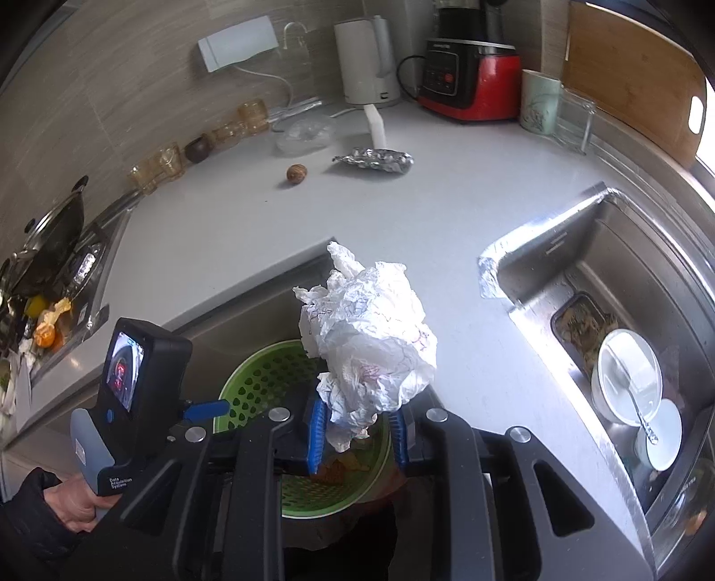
Next: pixel x=426, y=220 or pixel x=543, y=162, which is closer to the camera? Answer: Pixel x=426, y=220.
Next: pixel x=414, y=461 or pixel x=251, y=77, which is closer to the camera? Answer: Pixel x=414, y=461.
Next: pixel x=338, y=503 or pixel x=490, y=116, which is closer to the camera? Answer: Pixel x=338, y=503.
What's the depth of pixel x=150, y=218 in this frame (centimetres)? Roughly is fine. Answer: 46 cm.
For the log: distance between pixel x=414, y=461 and pixel x=150, y=218 (centimetres)? Roughly is fine. Answer: 65 cm.
How far from pixel x=426, y=220 is pixel x=543, y=162 (centimetres)? Roughly is fine. Answer: 28 cm.
